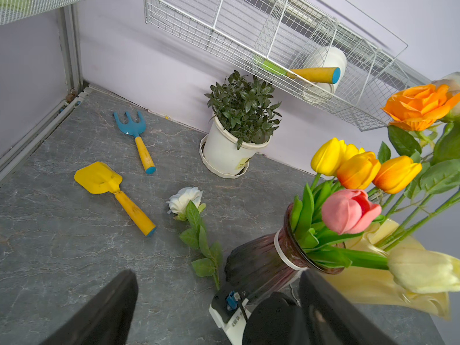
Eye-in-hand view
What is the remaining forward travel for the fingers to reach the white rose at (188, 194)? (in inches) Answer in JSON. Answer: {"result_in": 11.1}
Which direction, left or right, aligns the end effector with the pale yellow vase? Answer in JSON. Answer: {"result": "right"}
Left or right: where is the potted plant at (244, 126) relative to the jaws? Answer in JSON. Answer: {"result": "right"}
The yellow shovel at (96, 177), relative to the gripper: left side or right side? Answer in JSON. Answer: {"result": "left"}
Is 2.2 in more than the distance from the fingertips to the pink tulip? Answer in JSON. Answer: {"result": false}
